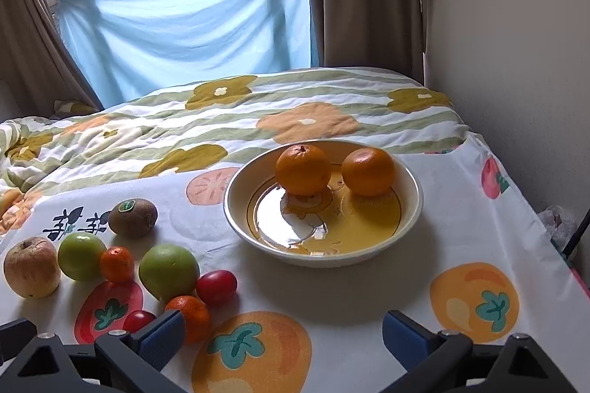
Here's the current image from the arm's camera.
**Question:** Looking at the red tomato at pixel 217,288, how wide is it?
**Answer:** approx. 3.5 cm

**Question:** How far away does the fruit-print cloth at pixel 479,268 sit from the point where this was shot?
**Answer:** approx. 26.7 cm

